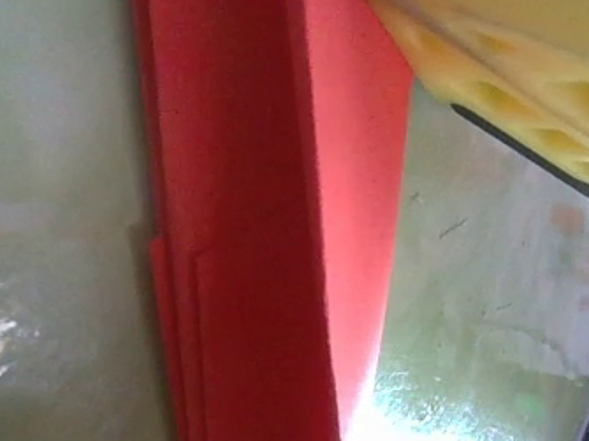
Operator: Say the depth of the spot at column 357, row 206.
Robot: 3.5 inches
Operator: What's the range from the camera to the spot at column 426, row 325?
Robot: 5.3 inches
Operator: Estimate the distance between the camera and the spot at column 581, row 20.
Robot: 2.4 inches
